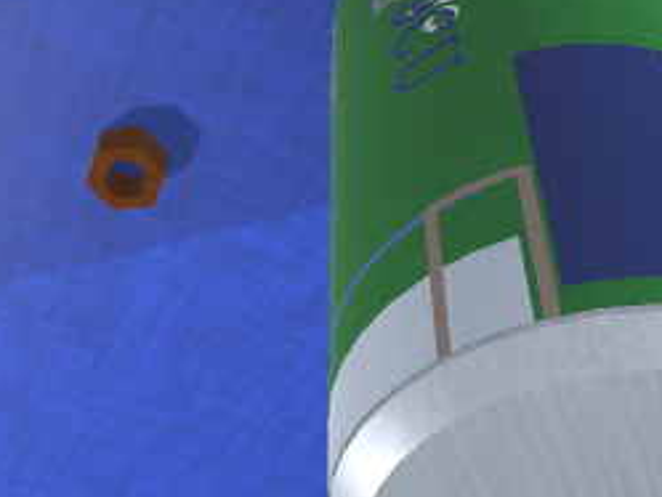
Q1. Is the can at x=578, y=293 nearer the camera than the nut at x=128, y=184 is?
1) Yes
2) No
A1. 1)

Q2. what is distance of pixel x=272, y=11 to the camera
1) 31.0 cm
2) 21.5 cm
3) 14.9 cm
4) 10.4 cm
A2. 2)

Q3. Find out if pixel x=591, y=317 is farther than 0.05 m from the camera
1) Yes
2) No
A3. 1)

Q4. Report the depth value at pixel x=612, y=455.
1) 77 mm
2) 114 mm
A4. 2)

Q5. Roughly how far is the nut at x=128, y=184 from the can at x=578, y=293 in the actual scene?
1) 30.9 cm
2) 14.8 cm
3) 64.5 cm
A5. 2)

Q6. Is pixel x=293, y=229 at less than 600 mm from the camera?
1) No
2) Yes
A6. 2)

